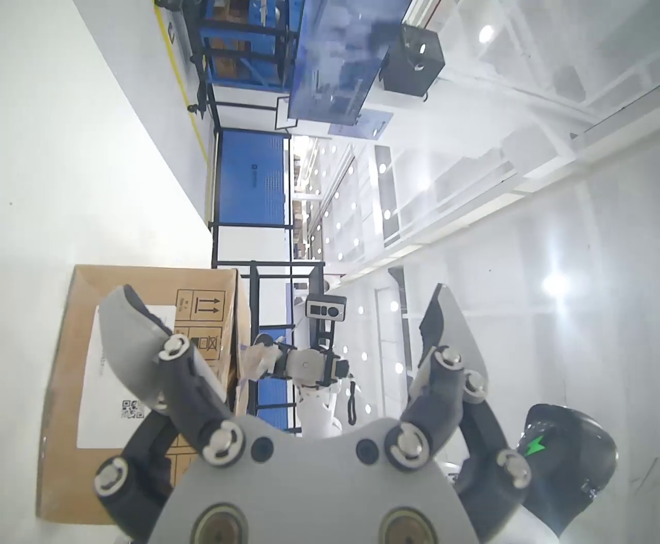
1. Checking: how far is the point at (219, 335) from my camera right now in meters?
0.24 m.
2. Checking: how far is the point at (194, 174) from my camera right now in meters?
2.66 m.
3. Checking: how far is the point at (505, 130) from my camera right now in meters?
3.61 m.
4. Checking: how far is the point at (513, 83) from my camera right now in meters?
3.29 m.
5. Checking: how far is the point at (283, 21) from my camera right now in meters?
2.34 m.
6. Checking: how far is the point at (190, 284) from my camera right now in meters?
0.25 m.
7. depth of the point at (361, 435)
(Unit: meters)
0.06 m.
